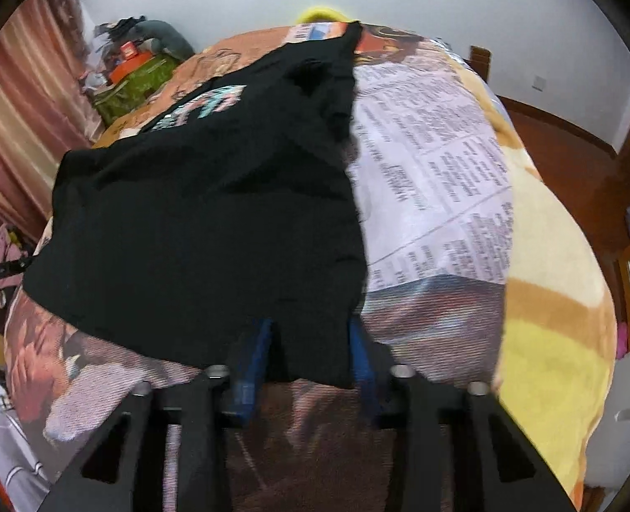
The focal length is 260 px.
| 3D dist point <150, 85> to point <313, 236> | 66.9 in. |
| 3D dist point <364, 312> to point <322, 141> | 4.1 in. |
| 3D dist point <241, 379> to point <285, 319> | 1.8 in. |
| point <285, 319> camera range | 4.5 in. |
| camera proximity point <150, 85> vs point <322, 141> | Point <322, 141>. |
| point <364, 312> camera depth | 4.7 in. |
